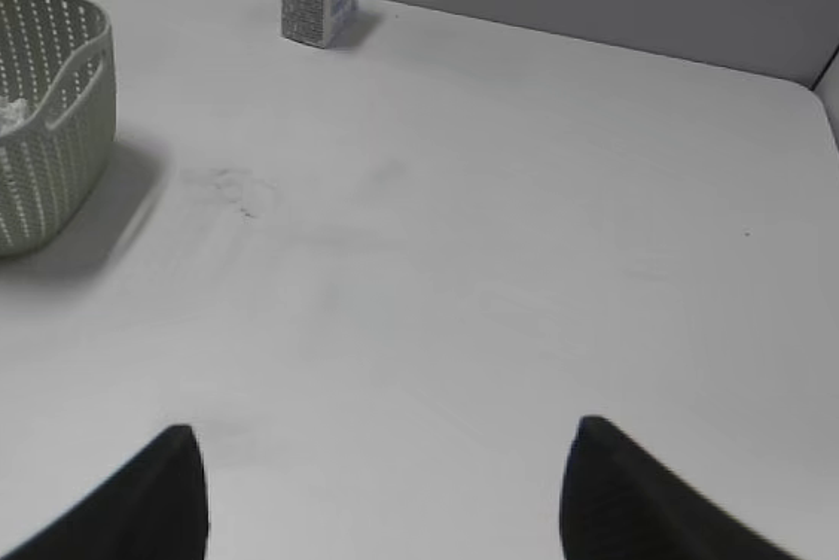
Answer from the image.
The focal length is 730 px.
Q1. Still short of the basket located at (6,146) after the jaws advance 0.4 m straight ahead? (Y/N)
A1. N

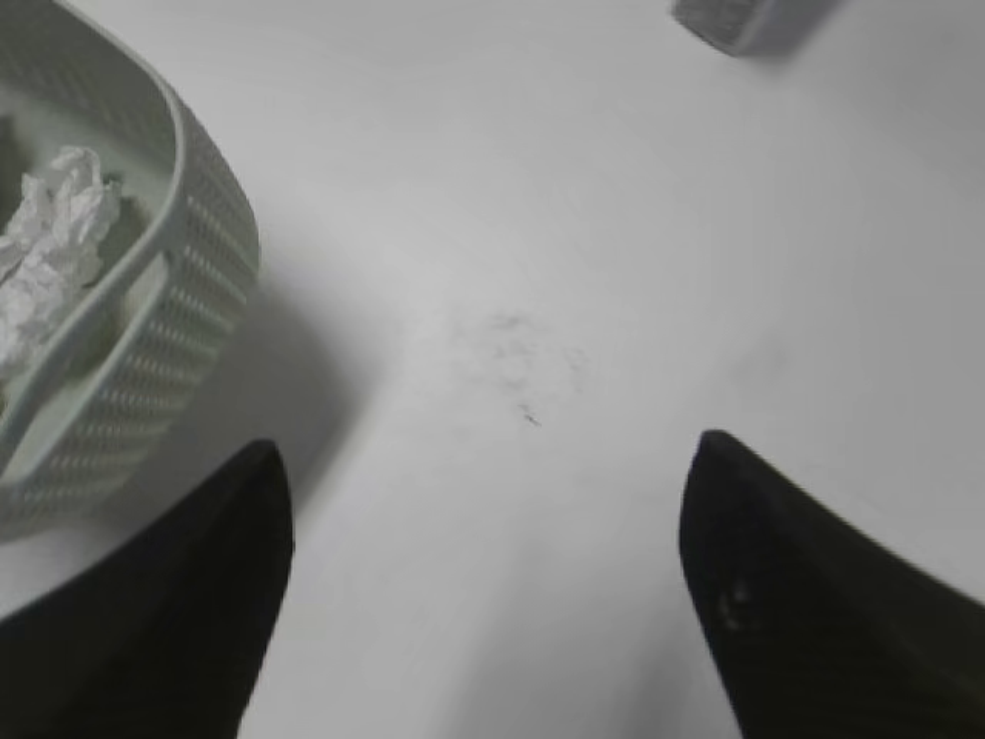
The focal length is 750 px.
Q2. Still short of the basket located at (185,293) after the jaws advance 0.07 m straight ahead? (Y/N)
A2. Y

